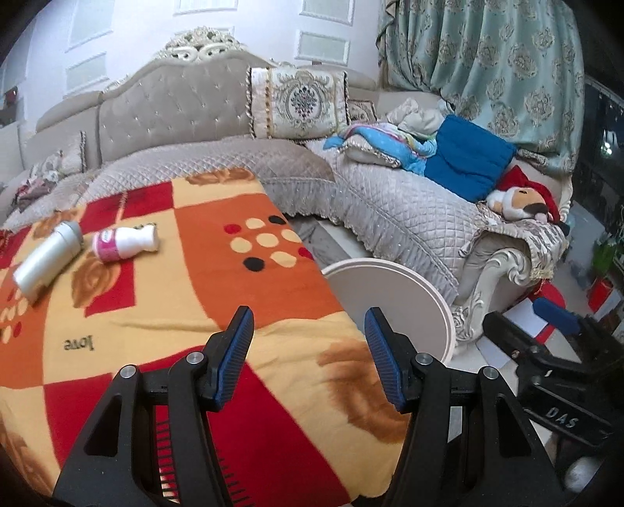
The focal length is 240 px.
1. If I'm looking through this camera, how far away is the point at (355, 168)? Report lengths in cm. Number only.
112.8
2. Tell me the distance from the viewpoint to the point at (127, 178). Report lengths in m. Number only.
0.867
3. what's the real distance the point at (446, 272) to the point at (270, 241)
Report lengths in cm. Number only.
58.3
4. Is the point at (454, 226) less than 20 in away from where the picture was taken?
No
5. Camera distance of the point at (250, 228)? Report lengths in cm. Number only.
38.3
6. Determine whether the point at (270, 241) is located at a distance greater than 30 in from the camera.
No
